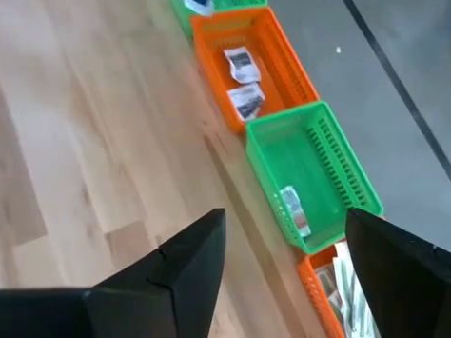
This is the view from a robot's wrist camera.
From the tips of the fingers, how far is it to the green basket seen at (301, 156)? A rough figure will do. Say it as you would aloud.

Two hundred ninety-seven millimetres

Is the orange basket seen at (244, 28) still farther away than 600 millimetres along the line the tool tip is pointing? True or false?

False

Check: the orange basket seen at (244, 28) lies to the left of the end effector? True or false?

True

